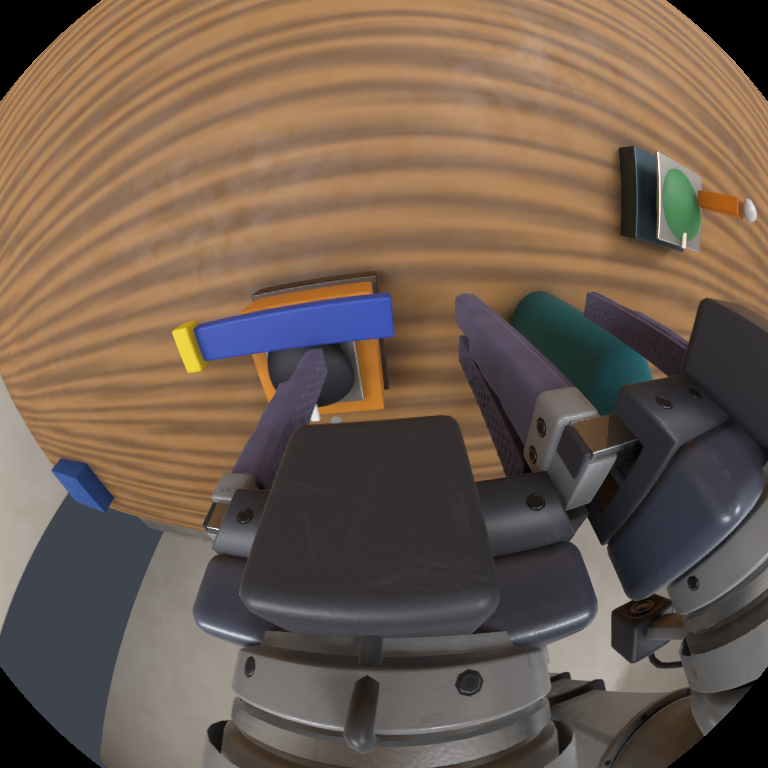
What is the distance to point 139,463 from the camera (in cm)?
42.2

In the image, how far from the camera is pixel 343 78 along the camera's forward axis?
0.152 m

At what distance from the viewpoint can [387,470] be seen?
41 millimetres

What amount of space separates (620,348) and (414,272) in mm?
191

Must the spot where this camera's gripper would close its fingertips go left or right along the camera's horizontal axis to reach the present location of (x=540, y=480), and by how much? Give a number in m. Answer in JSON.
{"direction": "right", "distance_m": 0.033}

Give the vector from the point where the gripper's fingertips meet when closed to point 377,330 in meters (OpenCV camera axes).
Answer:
(-0.008, -0.014, 0.000)

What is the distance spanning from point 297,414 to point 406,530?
0.310 feet

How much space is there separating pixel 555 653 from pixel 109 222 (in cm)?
281.1

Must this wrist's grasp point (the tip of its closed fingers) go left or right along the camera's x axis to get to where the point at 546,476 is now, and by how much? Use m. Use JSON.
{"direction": "right", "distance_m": 0.035}

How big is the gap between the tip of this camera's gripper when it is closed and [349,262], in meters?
0.134

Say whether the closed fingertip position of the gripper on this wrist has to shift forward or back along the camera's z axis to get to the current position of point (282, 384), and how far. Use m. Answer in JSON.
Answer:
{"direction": "back", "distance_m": 0.035}

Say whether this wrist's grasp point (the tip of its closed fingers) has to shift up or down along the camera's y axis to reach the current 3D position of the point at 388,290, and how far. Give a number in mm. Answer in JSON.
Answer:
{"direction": "up", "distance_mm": 73}

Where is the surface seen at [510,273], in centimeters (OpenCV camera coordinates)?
(12.8, -11.2, 25.7)

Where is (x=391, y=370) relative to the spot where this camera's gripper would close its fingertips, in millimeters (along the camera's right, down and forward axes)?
(4, 3, 148)

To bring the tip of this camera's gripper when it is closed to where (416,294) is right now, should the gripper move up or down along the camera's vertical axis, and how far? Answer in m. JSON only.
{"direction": "up", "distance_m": 0.070}

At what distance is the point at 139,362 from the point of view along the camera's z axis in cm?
30.3

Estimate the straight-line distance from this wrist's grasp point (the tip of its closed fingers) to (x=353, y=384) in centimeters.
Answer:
8.2

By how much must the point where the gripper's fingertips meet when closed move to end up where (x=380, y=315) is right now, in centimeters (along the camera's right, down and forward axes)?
(-0.6, -2.2, -0.5)

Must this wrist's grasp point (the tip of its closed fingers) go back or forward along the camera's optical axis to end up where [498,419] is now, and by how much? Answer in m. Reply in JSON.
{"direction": "back", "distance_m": 0.068}

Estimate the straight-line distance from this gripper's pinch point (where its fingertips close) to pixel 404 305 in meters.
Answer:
0.126
